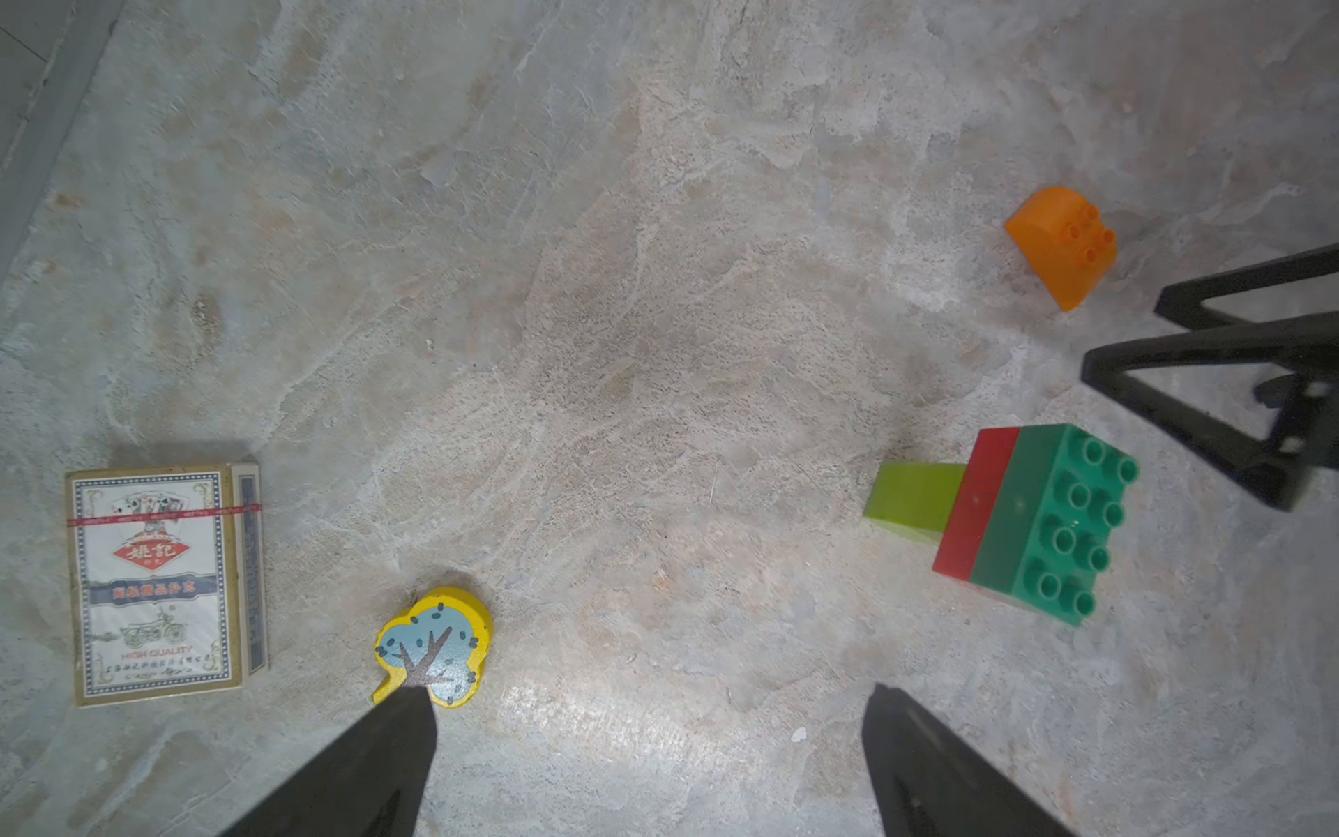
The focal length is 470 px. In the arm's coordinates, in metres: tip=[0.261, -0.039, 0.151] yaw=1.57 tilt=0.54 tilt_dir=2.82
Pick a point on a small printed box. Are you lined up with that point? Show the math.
Small printed box: pixel (164, 527)
Where the gripper would land: (599, 561)
Offset right in the picture: about -0.174 m
Offset up in the picture: about 0.023 m
Picture right, in the arm's axes = (cos(yaw), sin(yaw)) = (cos(1.57), sin(1.57)) = (0.001, 1.000)
Picture up, in the arm's axes = (-sin(yaw), cos(yaw)) = (-1.000, 0.001)
Move = offset right * picture right + offset up * picture up = -0.174 * (0.001, 1.000) + 0.023 * (-1.000, 0.001) = (-0.023, -0.174) m
Target = tip + move = (0.261, -0.039) + (-0.023, -0.174) = (0.238, -0.213) m
Distance to move = sqrt((-0.023)^2 + (-0.174)^2) = 0.176 m
Lined up (within 0.02 m)? 0.176 >= 0.02, so no
